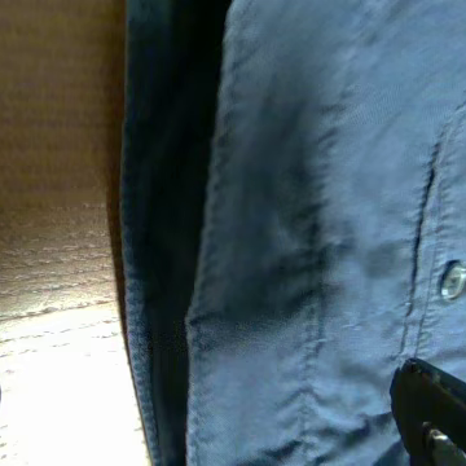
Measured left/right from the fingertips, the navy garment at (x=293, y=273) sits 2.6 centimeters to the right.
Relative to where the jaws point in the wrist view, the navy garment is 1.4 centimeters up.
The along-axis distance from the fingertips to the navy garment works out to 2.4 centimeters.
